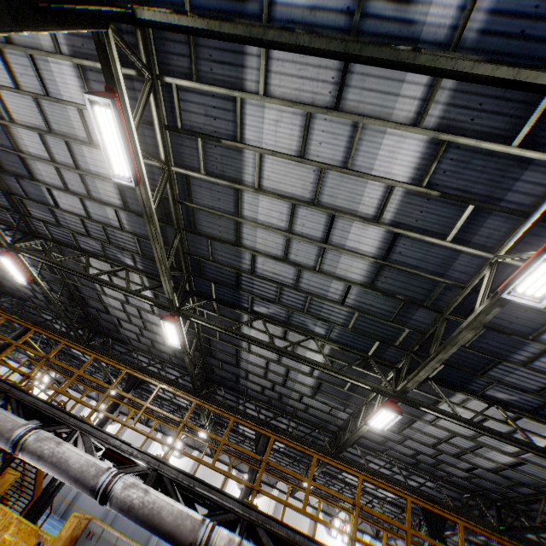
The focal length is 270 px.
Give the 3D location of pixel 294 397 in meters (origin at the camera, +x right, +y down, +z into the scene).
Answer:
(1.06, 6.08, 13.29)

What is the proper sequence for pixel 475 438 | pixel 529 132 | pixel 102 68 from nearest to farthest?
pixel 529 132 → pixel 102 68 → pixel 475 438

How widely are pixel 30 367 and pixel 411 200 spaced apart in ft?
131

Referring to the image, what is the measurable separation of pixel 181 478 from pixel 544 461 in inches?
478

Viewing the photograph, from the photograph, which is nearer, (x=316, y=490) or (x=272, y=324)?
(x=272, y=324)

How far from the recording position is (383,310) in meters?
7.58

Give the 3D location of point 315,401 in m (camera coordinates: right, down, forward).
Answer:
(1.97, 5.99, 12.73)

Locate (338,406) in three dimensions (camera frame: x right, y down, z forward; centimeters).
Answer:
(293, 599, 1225)

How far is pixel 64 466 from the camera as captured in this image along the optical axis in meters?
5.00

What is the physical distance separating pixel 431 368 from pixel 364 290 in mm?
2409

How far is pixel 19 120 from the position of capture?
7805 mm

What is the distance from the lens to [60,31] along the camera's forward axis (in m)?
3.64

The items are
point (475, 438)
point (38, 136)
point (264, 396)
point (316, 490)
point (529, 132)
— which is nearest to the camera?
point (529, 132)

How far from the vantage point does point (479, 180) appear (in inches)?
189

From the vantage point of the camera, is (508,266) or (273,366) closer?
(508,266)

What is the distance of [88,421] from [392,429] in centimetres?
1149

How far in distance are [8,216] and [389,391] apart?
641 inches

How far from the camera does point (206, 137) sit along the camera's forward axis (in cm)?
603

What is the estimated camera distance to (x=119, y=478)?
16.4 feet

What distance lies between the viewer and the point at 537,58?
367 centimetres

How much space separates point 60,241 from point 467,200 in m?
13.9

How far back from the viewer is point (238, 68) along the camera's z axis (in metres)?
5.00
